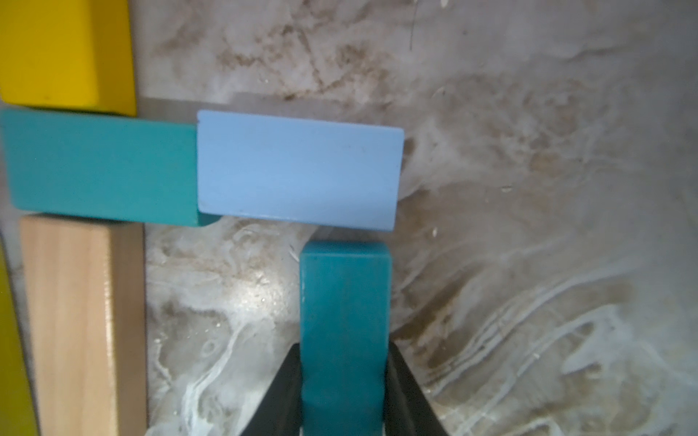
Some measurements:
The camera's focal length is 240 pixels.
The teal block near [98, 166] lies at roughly 7.3 centimeters from the camera.
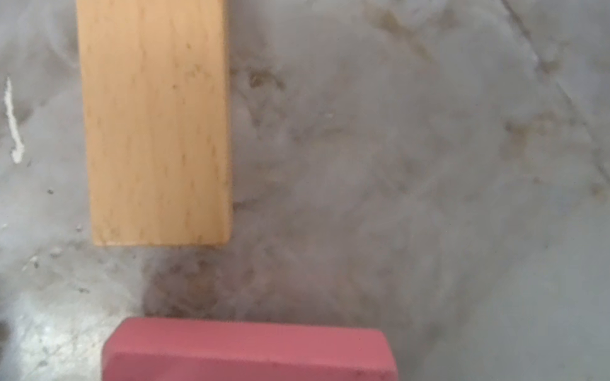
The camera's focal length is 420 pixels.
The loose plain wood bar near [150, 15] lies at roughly 7.8 centimeters from the camera.
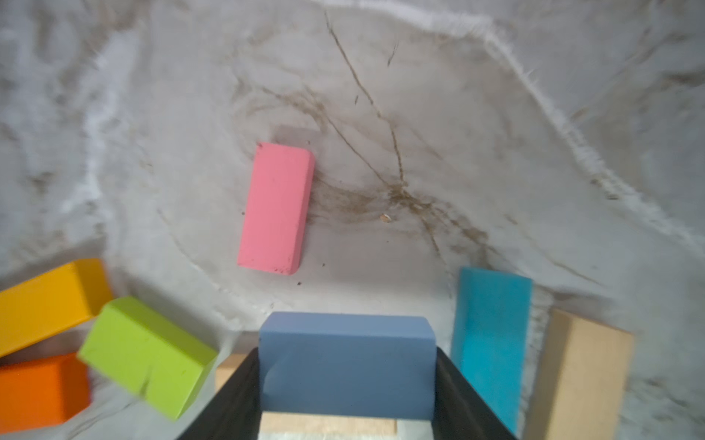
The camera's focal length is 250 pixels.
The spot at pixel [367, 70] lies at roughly 14.1 centimeters from the camera.
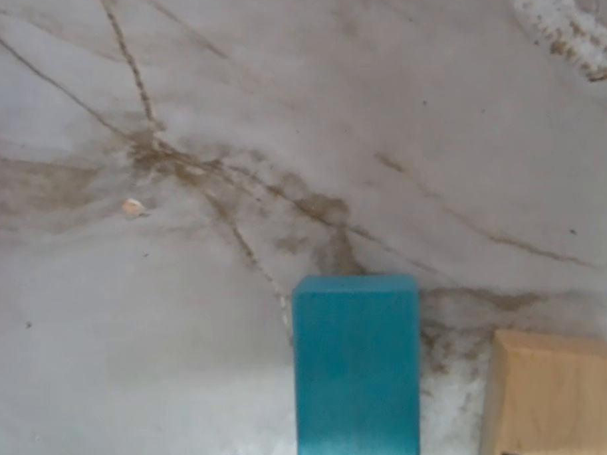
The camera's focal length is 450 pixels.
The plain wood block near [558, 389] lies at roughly 9.6 centimeters from the camera.
